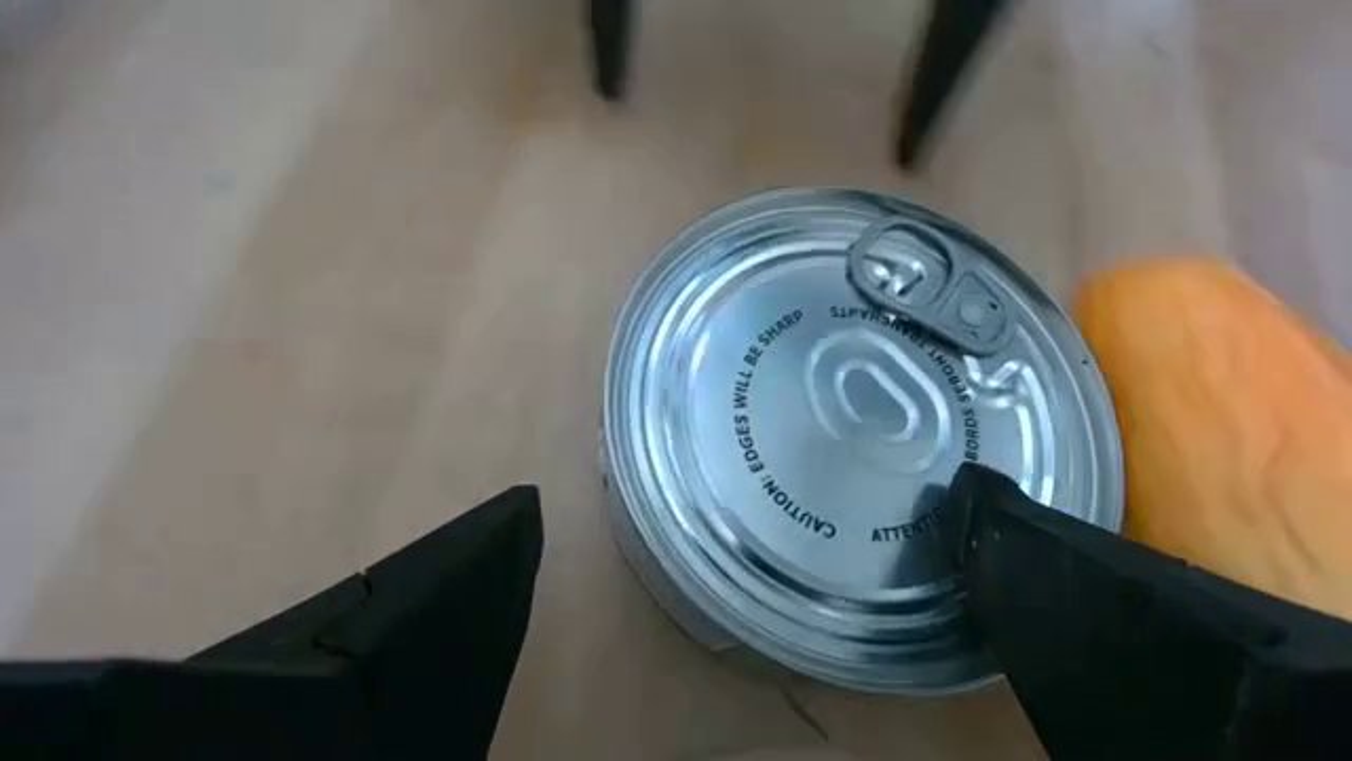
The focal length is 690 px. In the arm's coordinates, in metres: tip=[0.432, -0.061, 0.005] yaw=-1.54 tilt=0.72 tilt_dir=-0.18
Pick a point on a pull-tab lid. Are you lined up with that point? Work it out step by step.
Pull-tab lid: pixel (867, 497)
Where the gripper would land if it went straight down: (744, 507)
Error right in the picture: about 0.017 m
Error up in the picture: about 0.000 m
Picture right, in the arm's axes = (cos(yaw), sin(yaw)) = (cos(-1.54), sin(-1.54)) = (0.031, -1.000)
Picture up, in the arm's axes = (-sin(yaw), cos(yaw)) = (1.000, 0.031)
Move = error right * picture right + error up * picture up = 0.017 * (0.031, -1.000) + 0.000 * (1.000, 0.031) = (0.001, -0.017) m
Goal = tip + move = (0.432, -0.061) + (0.001, -0.017) = (0.433, -0.078) m
Length of the move = sqrt(0.001^2 + (-0.017)^2) = 0.017 m
Lined up (within 0.02 m)? 0.017 < 0.02, so yes
